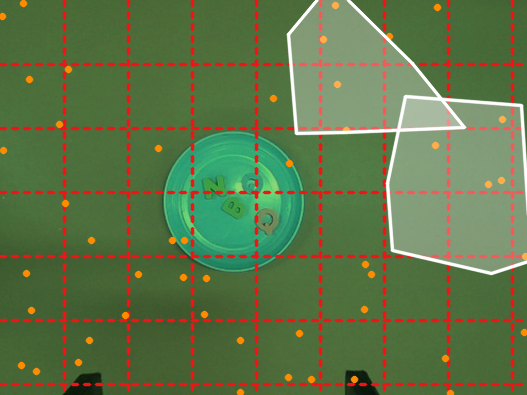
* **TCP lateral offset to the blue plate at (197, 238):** Left 0.064 m.
